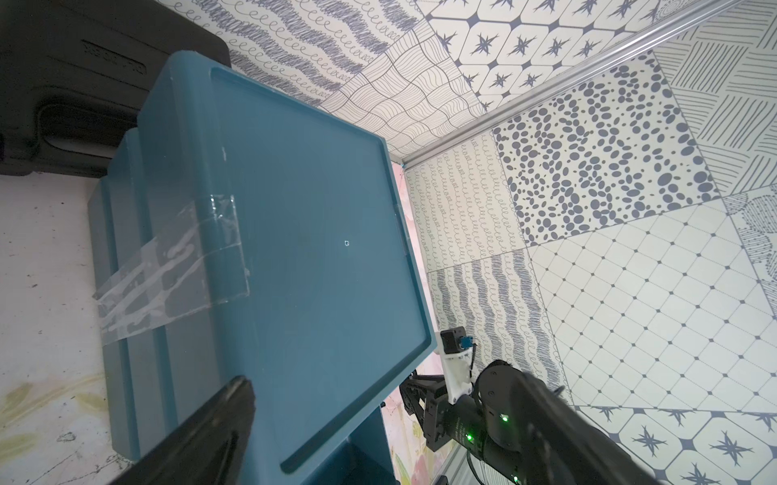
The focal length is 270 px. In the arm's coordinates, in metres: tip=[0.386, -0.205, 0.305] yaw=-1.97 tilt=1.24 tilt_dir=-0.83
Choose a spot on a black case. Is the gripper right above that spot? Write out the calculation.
Black case: at (85, 53)
Where the gripper would land: (280, 398)
Offset right in the image ≈ -0.155 m
Offset up in the image ≈ 0.241 m
Image right, in the arm's axes = (cos(yaw), sin(yaw)) = (cos(-1.97), sin(-1.97)) = (-0.389, -0.921)
Image up, in the arm's axes = (-sin(yaw), cos(yaw)) = (0.921, -0.389)
Move = offset right × image right + offset up × image up = -0.155 × (-0.389, -0.921) + 0.241 × (0.921, -0.389) = (0.282, 0.049) m
New position = tip + move = (0.386, -0.205) + (0.282, 0.049) = (0.668, -0.156) m
Length of the move = √(0.282² + 0.049²) = 0.286 m
Lined up (within 0.02 m)? 0.286 ≥ 0.02, so no
